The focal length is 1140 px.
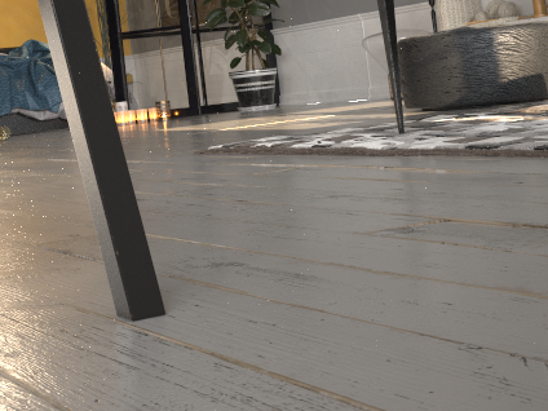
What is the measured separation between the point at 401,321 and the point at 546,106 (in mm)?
3164

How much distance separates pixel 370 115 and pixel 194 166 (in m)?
2.26

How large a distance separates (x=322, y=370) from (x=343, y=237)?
0.70 meters

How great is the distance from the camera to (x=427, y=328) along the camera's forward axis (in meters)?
1.03

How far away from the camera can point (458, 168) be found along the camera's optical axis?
95.9 inches

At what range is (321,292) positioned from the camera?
123 centimetres

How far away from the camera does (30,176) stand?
11.9ft

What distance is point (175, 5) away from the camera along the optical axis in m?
8.14

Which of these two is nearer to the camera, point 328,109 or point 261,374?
point 261,374

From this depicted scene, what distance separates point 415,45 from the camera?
513 centimetres

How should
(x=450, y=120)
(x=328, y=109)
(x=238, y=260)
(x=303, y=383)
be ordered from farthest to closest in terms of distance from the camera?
(x=328, y=109), (x=450, y=120), (x=238, y=260), (x=303, y=383)

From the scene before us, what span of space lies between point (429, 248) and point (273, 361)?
0.53 m

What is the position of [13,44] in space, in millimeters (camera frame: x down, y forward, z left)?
(-1497, 10600, 2458)

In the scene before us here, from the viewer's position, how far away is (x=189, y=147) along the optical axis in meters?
4.23

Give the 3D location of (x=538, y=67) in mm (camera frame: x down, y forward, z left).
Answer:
(-592, 5014, -1121)

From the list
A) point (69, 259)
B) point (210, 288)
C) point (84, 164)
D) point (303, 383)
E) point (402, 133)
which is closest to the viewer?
point (303, 383)

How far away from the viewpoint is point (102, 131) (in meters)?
1.17

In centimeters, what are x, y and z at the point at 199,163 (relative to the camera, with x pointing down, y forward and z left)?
(-12, 339, 22)

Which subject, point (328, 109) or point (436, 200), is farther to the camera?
point (328, 109)

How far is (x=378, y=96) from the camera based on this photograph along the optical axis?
7956 mm

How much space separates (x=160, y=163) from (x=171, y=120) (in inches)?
174

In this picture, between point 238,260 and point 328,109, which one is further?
point 328,109

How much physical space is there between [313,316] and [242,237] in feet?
1.95
